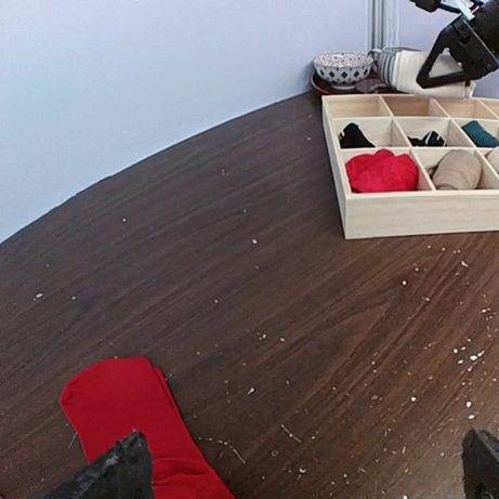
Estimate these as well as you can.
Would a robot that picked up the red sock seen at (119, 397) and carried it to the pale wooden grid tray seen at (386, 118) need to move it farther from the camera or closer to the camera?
Farther.

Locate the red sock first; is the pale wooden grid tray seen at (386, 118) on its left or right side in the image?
Right.

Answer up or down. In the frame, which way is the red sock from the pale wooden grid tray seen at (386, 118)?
Down.

